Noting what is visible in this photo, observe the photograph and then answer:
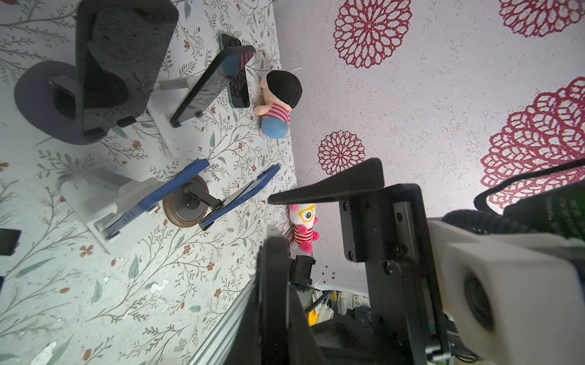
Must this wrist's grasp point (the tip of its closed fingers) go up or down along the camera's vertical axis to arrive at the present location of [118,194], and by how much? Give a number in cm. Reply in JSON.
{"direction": "up", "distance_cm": 3.8}

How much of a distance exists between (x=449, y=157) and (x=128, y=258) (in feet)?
2.664

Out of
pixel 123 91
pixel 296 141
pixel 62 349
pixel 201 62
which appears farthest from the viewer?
pixel 296 141

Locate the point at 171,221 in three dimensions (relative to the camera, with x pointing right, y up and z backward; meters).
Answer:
(-0.174, -0.064, -0.345)

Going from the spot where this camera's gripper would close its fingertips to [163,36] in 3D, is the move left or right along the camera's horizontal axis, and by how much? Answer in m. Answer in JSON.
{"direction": "left", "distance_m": 0.093}

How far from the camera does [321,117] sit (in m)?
0.749

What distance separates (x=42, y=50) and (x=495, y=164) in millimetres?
930

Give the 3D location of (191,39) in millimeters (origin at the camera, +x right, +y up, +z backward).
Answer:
(-157, 249, -384)

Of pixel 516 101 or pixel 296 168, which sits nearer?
pixel 516 101

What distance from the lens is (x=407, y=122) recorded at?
629 millimetres

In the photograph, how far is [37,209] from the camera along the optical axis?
217 millimetres

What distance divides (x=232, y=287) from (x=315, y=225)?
1.664 feet

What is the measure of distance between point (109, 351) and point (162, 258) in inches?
4.74

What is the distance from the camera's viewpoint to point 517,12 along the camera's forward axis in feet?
1.514

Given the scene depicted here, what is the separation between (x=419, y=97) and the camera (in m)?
0.595

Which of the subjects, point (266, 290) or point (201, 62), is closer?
point (266, 290)

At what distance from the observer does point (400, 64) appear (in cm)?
59.0

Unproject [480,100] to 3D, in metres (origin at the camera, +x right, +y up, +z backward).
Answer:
(0.542, 0.198, -0.536)

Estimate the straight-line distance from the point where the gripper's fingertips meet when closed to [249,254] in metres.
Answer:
0.469

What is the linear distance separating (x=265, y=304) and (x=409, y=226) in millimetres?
117

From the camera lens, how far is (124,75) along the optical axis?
0.588 ft

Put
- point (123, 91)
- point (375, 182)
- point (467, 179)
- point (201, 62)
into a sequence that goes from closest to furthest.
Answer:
point (375, 182)
point (123, 91)
point (201, 62)
point (467, 179)

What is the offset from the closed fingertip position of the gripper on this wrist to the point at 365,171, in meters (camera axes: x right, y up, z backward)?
(0.061, 0.057, -0.043)

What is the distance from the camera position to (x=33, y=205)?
215mm

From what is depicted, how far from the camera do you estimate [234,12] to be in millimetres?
493

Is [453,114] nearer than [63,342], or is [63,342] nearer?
[63,342]

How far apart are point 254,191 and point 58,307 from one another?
9.91 inches
